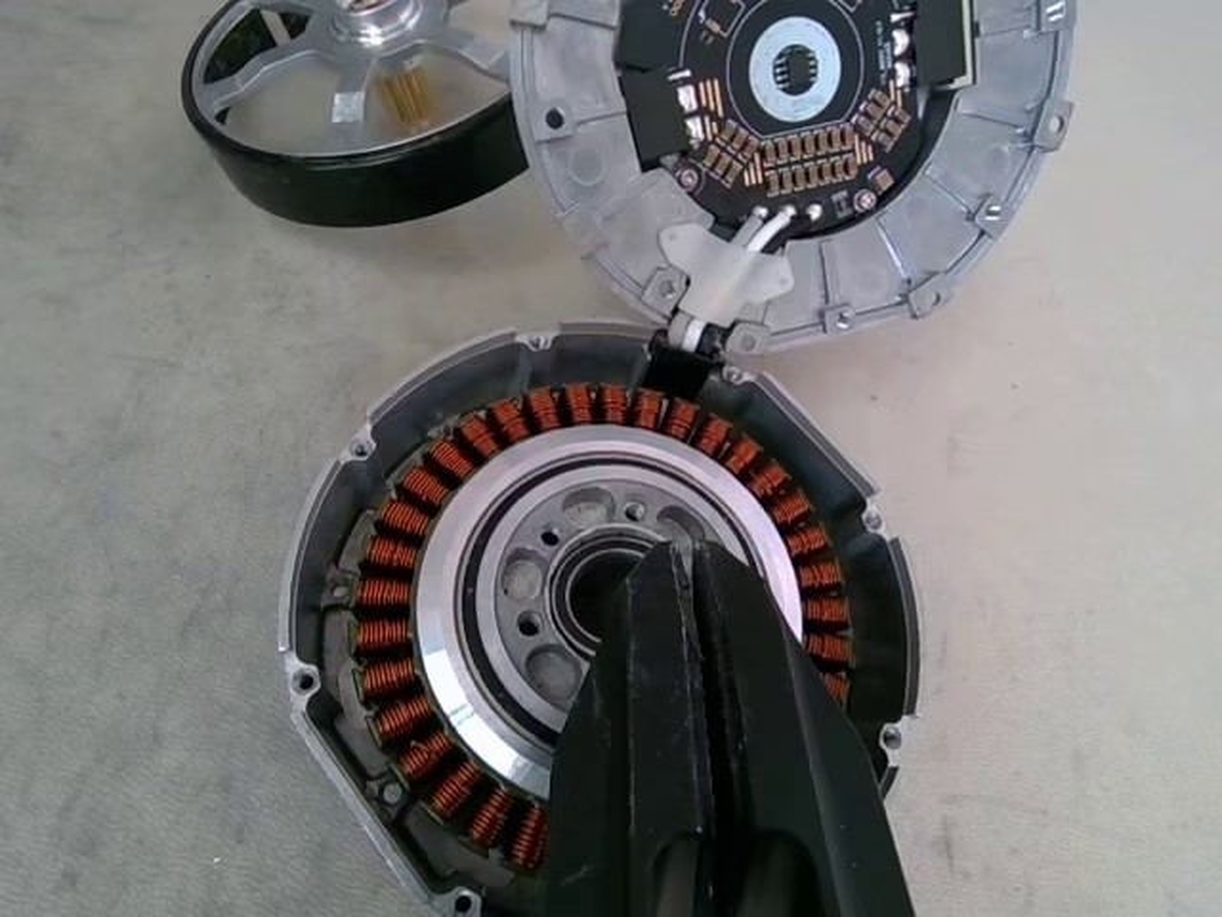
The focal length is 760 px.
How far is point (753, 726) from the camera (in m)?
0.066
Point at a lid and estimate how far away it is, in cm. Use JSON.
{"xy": [783, 172], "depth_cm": 12.6}
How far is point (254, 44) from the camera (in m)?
0.172
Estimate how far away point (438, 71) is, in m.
0.153
